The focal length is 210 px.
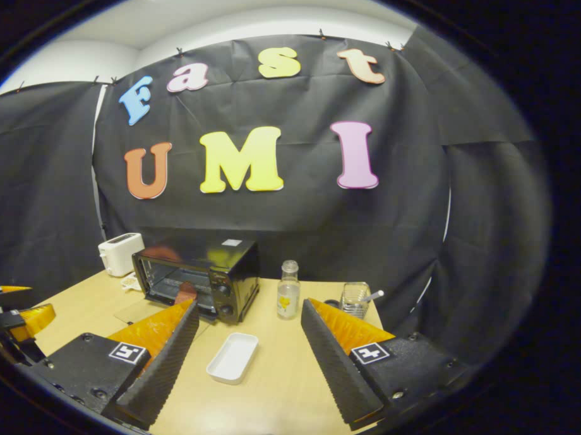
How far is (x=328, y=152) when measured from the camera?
0.745 m

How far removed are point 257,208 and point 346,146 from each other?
45.9 cm

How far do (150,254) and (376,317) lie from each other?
69.5cm

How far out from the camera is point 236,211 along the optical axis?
816 mm

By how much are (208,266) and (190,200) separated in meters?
0.502

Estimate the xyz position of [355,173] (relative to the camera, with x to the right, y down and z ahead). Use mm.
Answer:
(259, -190, 738)

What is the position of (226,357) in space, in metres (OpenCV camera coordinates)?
(-0.122, 0.357, 0.329)

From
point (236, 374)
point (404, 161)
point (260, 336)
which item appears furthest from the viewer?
point (404, 161)

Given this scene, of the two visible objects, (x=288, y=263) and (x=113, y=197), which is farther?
(x=113, y=197)

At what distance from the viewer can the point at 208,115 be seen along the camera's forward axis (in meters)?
0.759

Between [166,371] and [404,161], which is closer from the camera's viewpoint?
[166,371]

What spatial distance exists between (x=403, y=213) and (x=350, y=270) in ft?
1.157

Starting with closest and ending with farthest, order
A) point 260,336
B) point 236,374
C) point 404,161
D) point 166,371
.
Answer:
point 166,371 < point 236,374 < point 260,336 < point 404,161

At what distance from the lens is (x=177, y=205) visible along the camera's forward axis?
815 mm

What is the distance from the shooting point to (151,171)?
78.6 centimetres

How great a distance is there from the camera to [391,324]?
83.8cm

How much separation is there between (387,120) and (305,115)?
0.355 meters

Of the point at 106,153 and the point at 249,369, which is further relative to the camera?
the point at 106,153

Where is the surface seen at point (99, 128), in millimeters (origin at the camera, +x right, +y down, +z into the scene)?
(-1095, -662, 677)

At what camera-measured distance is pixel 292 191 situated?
785mm

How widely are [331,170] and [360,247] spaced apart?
0.363 metres

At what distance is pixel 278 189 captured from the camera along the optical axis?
0.792 metres

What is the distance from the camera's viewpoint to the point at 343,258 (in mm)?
800
